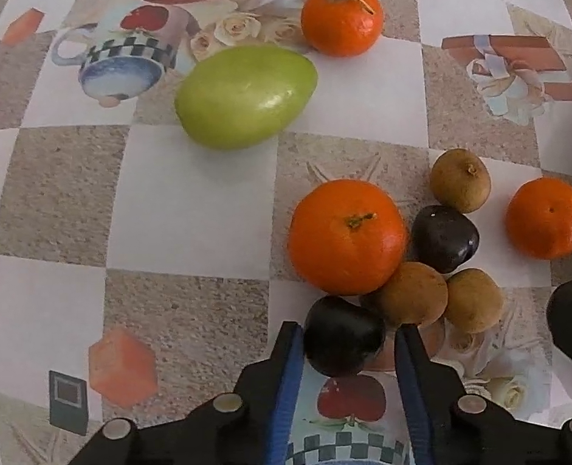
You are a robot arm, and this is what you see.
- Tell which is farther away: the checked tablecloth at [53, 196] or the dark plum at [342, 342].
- The checked tablecloth is deeper.
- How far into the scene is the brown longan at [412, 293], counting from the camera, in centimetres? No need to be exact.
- 12 cm from the camera.
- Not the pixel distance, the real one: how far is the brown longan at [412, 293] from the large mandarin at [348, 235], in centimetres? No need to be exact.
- Around 3 cm.
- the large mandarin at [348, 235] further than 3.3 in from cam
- Yes
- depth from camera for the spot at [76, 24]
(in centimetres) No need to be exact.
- That's 16 cm.
